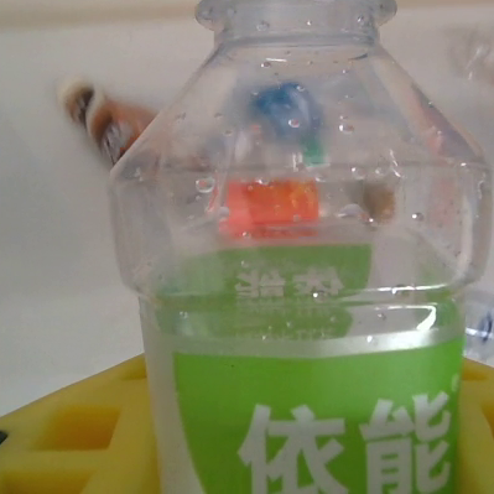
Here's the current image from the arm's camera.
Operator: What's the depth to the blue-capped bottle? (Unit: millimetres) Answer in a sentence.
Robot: Relative to the camera, the blue-capped bottle sits at a depth of 54 mm.
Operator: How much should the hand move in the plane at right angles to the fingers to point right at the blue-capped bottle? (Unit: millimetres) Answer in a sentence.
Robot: The in-plane displacement between the gripper axis and the blue-capped bottle amounts to 2 mm right and 32 mm up.
